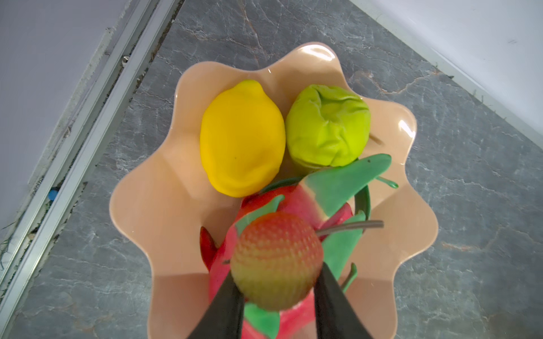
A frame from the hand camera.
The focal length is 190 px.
**With scissors working down from the picture's top, which of the pebbled strawberry at (276, 262) or the lemon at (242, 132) do they reach first?**
the lemon

**After turning the picture upside down, would the lemon end up nearer the bottom edge than the pebbled strawberry at (276, 262)?**
yes

**Could a hand that only just wraps around the lemon manage to wrap around the pebbled strawberry at (276, 262)?**
yes

**If the lemon gets picked up only if it is not farther from the camera than the pebbled strawberry at (276, 262), does the lemon get picked up?**
no

**For the sentence 'the pebbled strawberry at (276, 262) is ___ than the lemon', which word would give a correct statement, bigger or smaller?**
smaller

**If the lens is focused on the lemon, should I tell the photographer to turn the focus nearer or farther to sharpen the pebbled strawberry at (276, 262)?**
nearer

